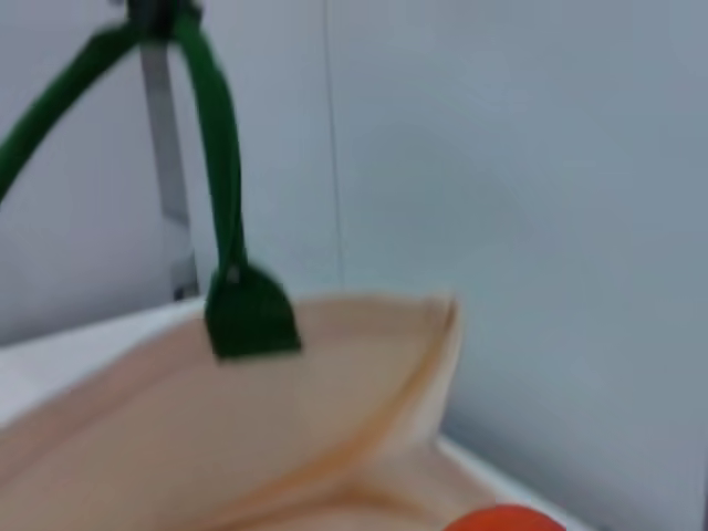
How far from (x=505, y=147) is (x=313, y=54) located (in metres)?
0.220

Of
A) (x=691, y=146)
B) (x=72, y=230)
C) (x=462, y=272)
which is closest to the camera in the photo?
(x=691, y=146)

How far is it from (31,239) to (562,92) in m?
0.597

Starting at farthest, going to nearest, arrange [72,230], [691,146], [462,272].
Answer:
[72,230]
[462,272]
[691,146]

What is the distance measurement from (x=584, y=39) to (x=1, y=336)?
2.242 ft

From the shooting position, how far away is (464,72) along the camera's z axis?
491mm

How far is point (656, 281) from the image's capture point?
0.418 meters

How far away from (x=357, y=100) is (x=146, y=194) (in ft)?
1.160

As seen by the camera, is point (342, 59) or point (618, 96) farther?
point (342, 59)

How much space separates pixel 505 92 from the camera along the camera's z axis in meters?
0.468

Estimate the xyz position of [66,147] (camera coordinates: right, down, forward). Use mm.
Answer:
(-327, -133, 752)

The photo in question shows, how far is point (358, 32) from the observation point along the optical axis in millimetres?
556

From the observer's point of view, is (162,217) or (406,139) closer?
(406,139)

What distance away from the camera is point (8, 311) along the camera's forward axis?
2.501ft

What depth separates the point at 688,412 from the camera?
0.421m

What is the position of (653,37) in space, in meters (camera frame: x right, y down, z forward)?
(0.166, -0.131, 0.385)

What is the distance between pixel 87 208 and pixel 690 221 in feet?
2.102

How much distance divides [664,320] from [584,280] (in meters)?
0.057

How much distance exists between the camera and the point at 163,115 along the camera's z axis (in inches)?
31.60

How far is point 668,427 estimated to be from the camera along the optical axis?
0.433 metres

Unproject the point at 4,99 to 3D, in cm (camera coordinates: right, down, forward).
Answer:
(-36.3, -17.1, 68.9)

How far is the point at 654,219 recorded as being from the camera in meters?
0.409

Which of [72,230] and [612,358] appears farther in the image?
[72,230]
